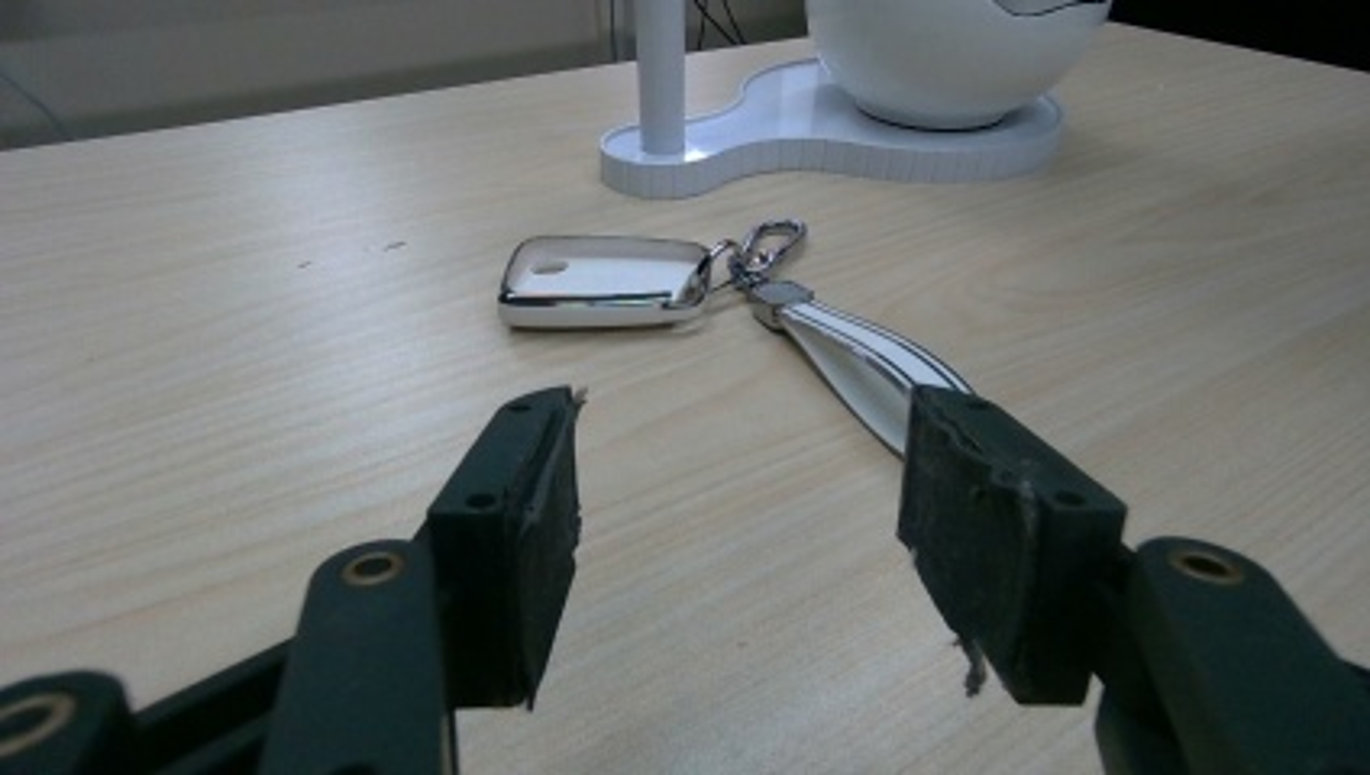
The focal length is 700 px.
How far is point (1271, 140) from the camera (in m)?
0.354
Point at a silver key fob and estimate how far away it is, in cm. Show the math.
Position in the image: (596, 276)
Endpoints: (502, 282), (709, 282)
Span in pixels = 709 − 502 = 207 px
Actual span ≈ 6.6 cm
Depth = focal length × actual span ÷ span in pixels = 700 × 6.6 ÷ 207 = 22.3 cm
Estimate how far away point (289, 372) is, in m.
0.210
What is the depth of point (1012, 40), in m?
0.279
